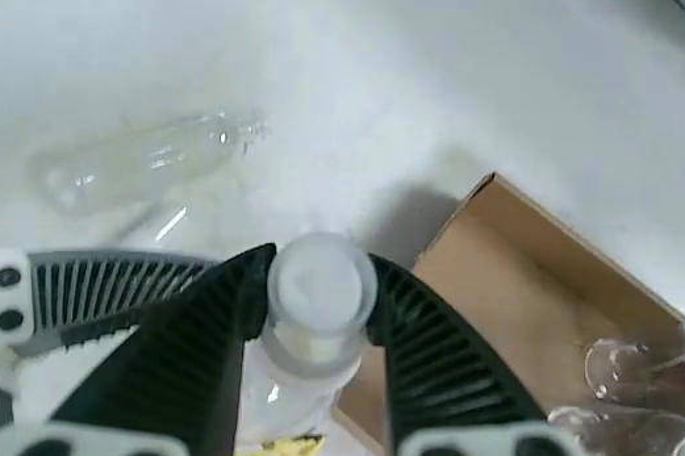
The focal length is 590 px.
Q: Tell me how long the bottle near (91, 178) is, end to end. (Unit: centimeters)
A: That's around 12.0 cm.
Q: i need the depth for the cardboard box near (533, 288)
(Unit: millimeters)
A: The cardboard box near (533, 288) sits about 343 mm away.
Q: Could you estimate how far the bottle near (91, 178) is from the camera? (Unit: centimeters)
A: Around 33.9 cm.
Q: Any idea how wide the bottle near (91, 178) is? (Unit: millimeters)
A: About 42 mm.
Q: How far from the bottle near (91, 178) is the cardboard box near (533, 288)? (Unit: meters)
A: It comes to 0.261 m.
